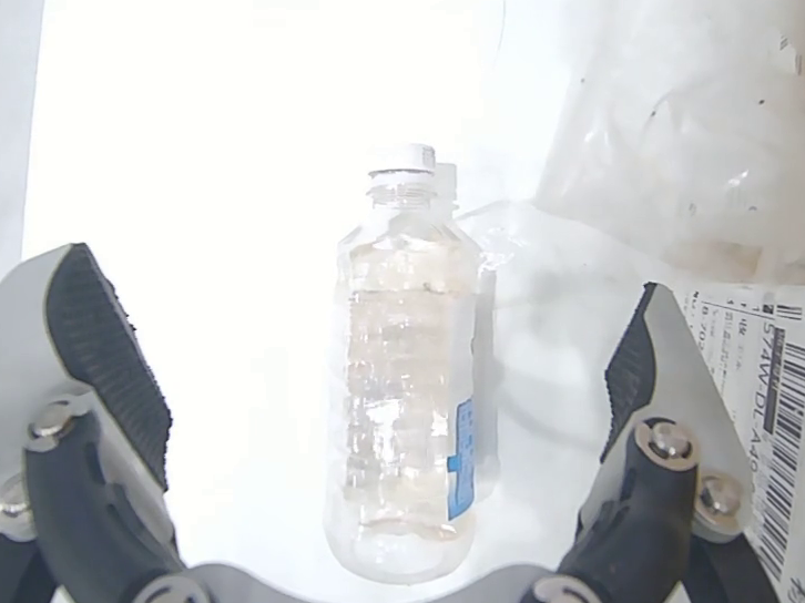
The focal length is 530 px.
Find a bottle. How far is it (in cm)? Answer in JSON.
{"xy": [405, 280], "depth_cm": 22.1}
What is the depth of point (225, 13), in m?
0.287
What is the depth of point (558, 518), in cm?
24.6
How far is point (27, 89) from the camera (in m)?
1.048
